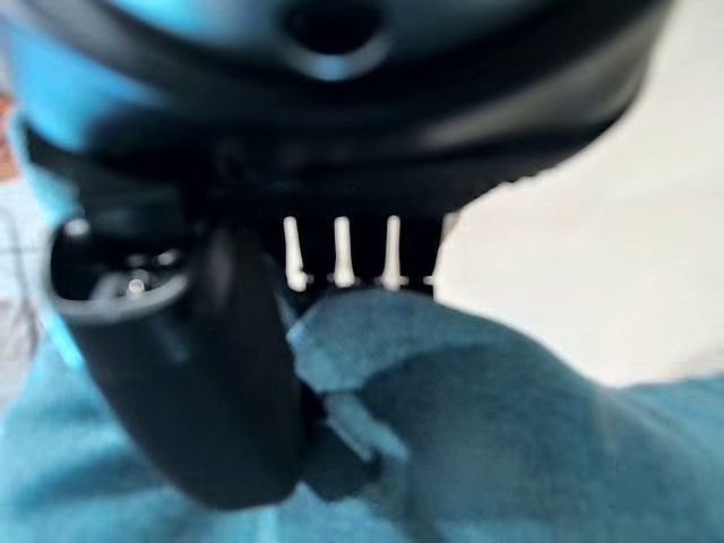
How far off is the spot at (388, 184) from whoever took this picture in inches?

2.6

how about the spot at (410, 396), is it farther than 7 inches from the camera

no

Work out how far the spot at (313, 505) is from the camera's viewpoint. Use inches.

3.0

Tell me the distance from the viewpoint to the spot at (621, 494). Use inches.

3.3

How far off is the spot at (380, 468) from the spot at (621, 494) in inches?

2.4

